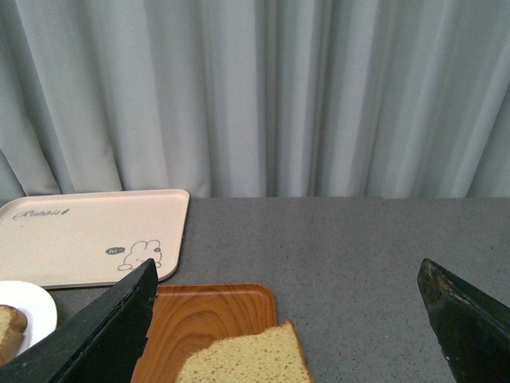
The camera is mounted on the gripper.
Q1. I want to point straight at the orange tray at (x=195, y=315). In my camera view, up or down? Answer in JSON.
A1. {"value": "down"}

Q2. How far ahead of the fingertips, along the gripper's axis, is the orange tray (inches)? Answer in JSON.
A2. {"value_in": 8.3}

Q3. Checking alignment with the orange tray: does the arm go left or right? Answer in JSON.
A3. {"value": "left"}

